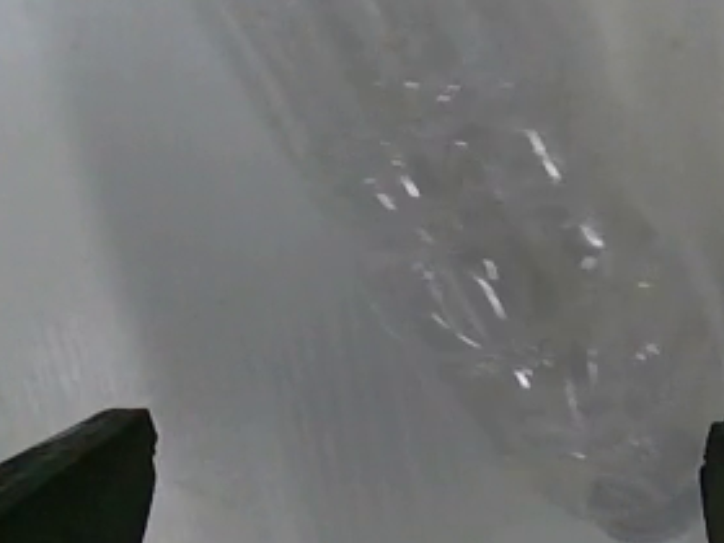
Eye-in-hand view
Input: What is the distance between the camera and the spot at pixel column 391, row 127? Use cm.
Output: 23.2
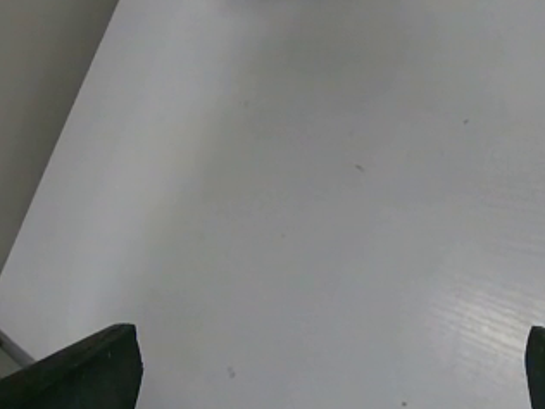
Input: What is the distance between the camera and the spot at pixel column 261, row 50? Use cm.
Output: 55.9
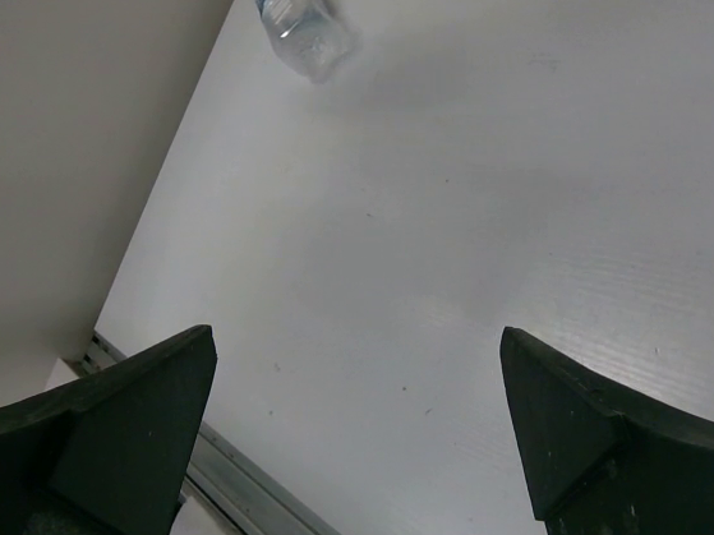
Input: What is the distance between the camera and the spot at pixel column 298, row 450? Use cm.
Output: 41.1
